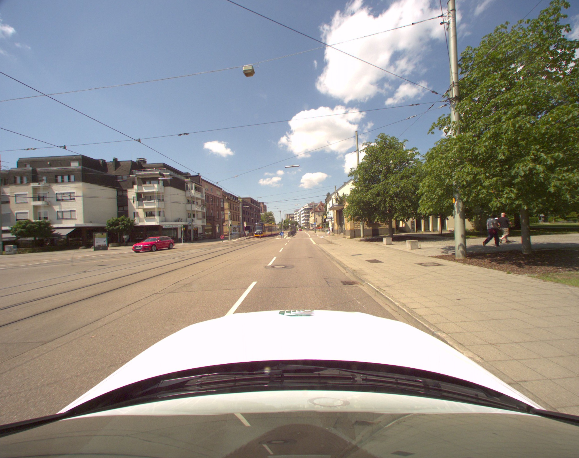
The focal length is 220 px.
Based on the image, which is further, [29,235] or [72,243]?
[72,243]

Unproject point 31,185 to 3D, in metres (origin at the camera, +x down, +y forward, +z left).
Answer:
(-6.22, 32.52, 39.34)

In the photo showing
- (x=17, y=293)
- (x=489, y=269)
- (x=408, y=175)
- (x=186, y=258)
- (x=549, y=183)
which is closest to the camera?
(x=549, y=183)

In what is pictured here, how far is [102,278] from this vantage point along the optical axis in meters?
8.53

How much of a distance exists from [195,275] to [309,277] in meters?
4.31

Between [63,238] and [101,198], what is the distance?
900 centimetres

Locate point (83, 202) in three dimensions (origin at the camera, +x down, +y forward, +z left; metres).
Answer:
(-3.81, 33.23, 32.25)

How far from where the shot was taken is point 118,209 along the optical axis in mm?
39433

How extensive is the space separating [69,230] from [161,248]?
20235mm

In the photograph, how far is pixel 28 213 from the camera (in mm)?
32766

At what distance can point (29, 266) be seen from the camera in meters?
14.3

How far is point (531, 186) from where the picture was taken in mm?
6714

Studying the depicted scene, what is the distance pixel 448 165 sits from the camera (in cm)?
797

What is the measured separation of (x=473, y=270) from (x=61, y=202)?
160 ft

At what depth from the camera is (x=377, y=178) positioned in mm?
20078

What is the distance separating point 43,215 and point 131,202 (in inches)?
432

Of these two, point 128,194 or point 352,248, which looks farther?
point 128,194

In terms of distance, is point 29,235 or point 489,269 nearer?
point 489,269

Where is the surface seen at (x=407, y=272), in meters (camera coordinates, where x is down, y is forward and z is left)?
(1.34, 6.50, -3.42)

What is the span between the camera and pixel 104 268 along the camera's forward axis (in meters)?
11.3

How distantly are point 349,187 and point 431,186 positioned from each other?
49577mm

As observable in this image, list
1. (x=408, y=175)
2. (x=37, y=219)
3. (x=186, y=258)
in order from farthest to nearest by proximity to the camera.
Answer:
(x=37, y=219)
(x=408, y=175)
(x=186, y=258)

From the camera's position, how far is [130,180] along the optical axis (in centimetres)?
3899
